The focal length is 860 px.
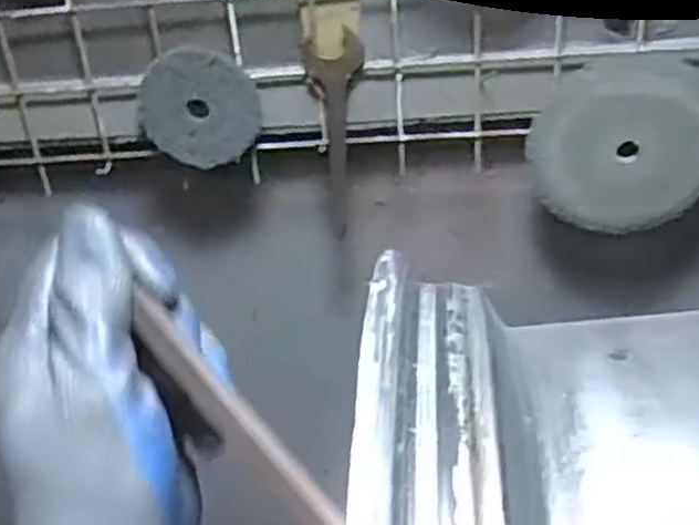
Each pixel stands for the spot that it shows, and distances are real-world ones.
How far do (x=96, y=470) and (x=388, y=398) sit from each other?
98 mm

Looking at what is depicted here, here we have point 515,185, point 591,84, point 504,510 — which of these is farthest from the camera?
point 515,185

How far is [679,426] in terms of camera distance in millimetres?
318

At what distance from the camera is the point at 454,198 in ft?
2.21

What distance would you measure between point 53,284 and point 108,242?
23mm

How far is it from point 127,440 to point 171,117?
14.22 inches

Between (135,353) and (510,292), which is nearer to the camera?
(135,353)

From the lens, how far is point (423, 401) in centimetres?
31.1

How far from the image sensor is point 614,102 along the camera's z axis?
56.8 cm

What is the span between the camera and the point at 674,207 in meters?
0.59

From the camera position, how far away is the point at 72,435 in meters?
0.26

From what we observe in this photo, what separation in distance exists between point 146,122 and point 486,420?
37.5 cm

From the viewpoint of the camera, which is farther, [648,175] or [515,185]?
[515,185]

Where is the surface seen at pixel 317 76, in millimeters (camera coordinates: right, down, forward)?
(-21, -125, 577)

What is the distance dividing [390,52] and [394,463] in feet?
1.18

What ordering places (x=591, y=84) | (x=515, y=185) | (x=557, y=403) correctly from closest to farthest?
(x=557, y=403) < (x=591, y=84) < (x=515, y=185)

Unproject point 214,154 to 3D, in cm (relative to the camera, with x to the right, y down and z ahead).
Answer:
(-9.4, -7.5, 59.5)

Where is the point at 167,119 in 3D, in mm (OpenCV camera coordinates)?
(-125, -99, 587)

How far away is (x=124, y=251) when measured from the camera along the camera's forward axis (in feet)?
0.97

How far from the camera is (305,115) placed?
598 mm

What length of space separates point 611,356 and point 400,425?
11.9 cm

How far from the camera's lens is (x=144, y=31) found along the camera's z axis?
22.77 inches

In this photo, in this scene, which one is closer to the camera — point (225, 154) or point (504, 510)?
point (504, 510)
